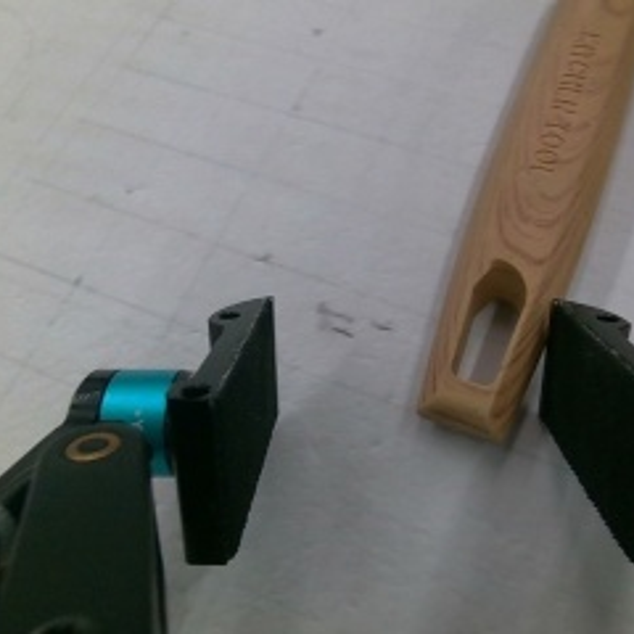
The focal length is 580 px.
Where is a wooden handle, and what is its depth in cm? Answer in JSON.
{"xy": [548, 162], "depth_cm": 11.4}
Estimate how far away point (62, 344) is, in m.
0.118
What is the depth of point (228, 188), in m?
0.133
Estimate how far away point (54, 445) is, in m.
0.064
